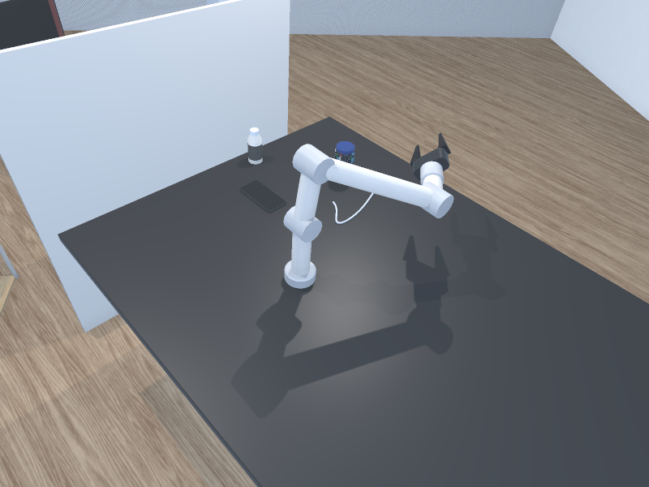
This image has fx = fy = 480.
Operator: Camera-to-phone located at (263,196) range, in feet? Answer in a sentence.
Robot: From the viewpoint of this photo, the phone located at (263,196) is 5.0 feet away.
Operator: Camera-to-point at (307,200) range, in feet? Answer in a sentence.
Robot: From the viewpoint of this photo, the point at (307,200) is 3.6 feet away.
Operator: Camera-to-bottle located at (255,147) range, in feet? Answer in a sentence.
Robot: From the viewpoint of this photo, the bottle located at (255,147) is 5.3 feet away.
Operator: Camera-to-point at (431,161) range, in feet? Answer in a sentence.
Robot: From the viewpoint of this photo, the point at (431,161) is 4.1 feet away.
